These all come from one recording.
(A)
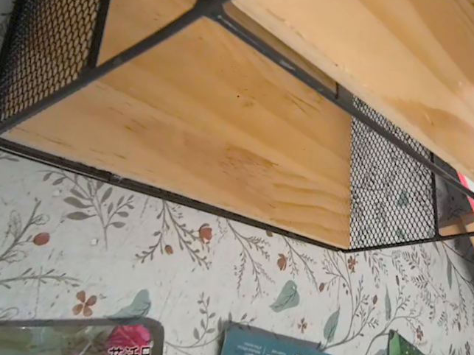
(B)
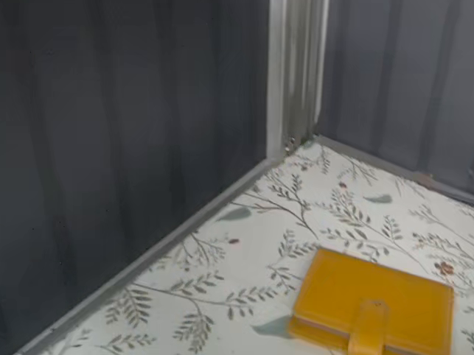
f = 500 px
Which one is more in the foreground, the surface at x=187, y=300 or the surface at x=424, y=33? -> surface at x=187, y=300
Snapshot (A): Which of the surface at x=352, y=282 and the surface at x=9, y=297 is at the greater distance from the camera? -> surface at x=352, y=282
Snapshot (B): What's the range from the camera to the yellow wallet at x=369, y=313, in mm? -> 330
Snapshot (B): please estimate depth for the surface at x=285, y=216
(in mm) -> 443
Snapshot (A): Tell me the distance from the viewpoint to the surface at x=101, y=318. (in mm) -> 283
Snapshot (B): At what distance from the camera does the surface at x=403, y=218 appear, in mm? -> 434
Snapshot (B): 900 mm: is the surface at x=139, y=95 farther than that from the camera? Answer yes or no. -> No.
